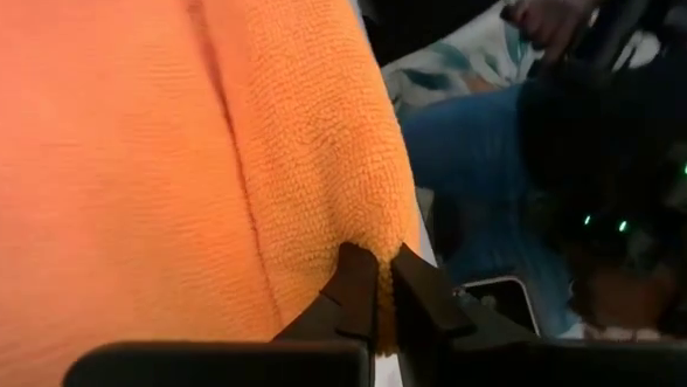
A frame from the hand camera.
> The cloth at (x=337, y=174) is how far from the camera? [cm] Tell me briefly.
11.4cm from the camera.
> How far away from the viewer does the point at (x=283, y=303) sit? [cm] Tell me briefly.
About 12.5cm.
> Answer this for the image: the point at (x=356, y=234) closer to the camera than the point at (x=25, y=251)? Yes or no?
No.
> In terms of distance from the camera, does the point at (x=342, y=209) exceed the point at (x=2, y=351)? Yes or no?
Yes.
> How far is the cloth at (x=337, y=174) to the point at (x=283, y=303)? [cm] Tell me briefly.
I get 4.7cm.
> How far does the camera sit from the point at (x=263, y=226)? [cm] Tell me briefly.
12.7cm from the camera.
